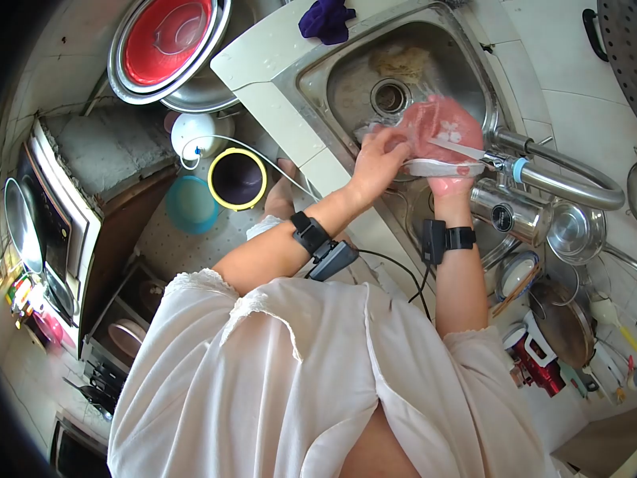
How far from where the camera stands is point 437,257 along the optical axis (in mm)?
345

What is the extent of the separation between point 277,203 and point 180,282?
21.30 inches

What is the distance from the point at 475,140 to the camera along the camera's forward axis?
33.1cm

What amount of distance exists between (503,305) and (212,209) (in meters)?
1.349

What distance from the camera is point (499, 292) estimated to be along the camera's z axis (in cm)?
57.9

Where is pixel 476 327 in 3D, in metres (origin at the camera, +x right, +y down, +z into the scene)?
(0.233, 0.135, 0.293)

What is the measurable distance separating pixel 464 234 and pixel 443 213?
0.166 feet

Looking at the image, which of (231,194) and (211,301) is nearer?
(211,301)

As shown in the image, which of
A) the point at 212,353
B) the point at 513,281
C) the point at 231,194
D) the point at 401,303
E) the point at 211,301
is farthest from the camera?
the point at 231,194

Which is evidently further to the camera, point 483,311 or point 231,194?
point 231,194

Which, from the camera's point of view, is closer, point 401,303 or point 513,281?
point 401,303

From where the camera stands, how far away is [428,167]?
361mm

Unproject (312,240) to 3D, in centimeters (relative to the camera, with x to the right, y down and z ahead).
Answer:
(-0.8, 0.2, 31.8)

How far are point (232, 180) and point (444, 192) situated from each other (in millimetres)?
1102

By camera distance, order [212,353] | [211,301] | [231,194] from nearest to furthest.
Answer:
1. [212,353]
2. [211,301]
3. [231,194]

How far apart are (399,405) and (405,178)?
1.445ft

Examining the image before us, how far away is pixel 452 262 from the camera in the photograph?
342mm

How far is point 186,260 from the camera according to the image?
56.46 inches

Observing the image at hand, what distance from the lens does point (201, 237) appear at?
1.349 meters

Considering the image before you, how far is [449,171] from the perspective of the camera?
0.340 meters

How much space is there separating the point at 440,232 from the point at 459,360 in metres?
0.193

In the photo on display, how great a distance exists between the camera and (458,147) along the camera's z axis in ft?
0.951

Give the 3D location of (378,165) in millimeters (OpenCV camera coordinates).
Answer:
(82, -103, 324)
